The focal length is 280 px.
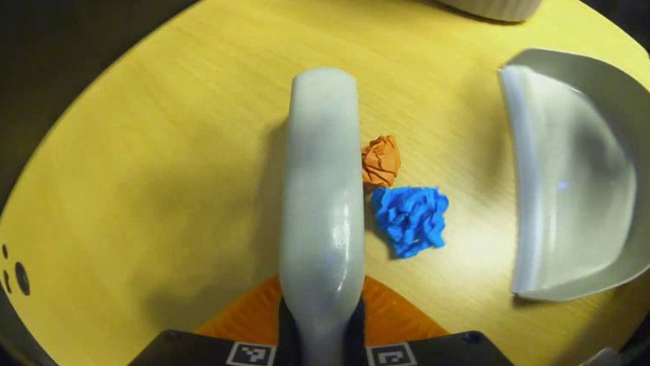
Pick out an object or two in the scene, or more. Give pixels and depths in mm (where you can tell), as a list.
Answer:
- dustpan (584, 182)
- small broom (323, 182): 119 mm
- counter (181, 122)
- orange paper wad (382, 160)
- blue paper wad (412, 219)

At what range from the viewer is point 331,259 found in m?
0.107

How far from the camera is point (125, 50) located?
0.242 metres

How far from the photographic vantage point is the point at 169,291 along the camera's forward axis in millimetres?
156

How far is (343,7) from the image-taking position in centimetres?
22.6

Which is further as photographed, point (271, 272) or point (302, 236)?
point (271, 272)

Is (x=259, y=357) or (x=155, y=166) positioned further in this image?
(x=155, y=166)

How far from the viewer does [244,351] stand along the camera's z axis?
0.233 ft

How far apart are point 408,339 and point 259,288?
75 mm

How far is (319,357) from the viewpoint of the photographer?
9.4 centimetres

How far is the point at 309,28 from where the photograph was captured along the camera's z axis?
8.44 inches

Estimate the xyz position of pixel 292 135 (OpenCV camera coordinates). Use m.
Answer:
(-0.016, -0.026, 0.129)

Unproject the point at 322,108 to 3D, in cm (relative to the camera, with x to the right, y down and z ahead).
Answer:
(-0.1, -4.2, 13.1)

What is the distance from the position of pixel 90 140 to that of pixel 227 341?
9.96 inches

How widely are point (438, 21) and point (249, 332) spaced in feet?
1.055

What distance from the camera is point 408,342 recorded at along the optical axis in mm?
78

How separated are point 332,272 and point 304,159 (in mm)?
57

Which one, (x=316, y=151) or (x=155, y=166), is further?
(x=155, y=166)
